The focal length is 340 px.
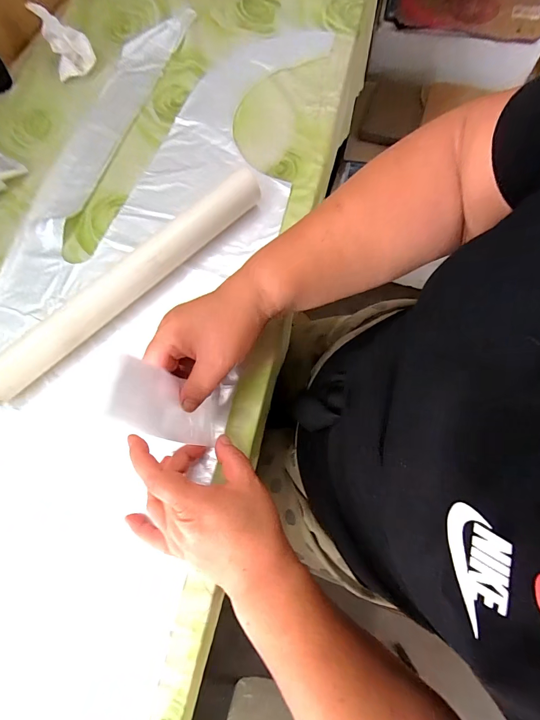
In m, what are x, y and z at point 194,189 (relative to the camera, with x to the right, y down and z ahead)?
(-0.093, -0.200, 0.444)

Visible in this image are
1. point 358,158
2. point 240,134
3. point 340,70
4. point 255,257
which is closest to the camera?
point 255,257

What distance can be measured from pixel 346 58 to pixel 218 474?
0.57 metres

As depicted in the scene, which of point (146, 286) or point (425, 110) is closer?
point (146, 286)

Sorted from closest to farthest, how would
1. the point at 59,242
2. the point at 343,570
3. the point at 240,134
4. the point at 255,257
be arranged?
the point at 255,257, the point at 343,570, the point at 59,242, the point at 240,134

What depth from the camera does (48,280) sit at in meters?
0.40

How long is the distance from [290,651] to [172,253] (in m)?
0.37

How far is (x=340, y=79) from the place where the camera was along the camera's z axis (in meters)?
0.52

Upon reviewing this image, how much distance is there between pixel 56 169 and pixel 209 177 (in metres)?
0.19

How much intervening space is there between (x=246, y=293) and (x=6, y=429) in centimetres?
29.4

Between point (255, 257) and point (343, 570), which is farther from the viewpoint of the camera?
point (343, 570)

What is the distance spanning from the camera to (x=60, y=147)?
1.514ft

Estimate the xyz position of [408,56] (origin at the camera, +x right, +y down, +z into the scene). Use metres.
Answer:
(0.353, -0.765, 1.003)

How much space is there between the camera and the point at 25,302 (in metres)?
0.40

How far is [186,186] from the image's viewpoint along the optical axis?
0.45 metres

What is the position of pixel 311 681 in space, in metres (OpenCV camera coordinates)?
(0.028, 0.220, 0.208)

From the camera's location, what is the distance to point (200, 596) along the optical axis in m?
0.29

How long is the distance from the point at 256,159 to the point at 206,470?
1.243 feet

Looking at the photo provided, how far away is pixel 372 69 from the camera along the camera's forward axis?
1.02 metres

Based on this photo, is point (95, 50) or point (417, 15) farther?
point (417, 15)

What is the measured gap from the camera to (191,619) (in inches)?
11.03

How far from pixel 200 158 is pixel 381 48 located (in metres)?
0.85

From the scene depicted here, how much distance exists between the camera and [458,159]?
0.29m
